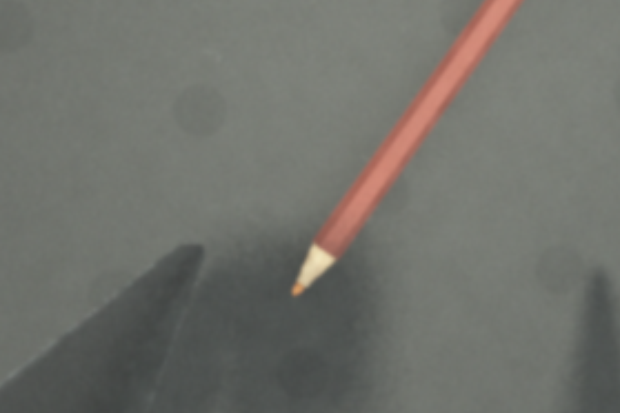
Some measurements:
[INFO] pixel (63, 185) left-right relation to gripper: left
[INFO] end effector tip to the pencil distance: 5.3 centimetres
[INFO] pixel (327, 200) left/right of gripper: left
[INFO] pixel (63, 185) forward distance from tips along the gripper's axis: 4.3 centimetres
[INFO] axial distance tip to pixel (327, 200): 4.6 centimetres
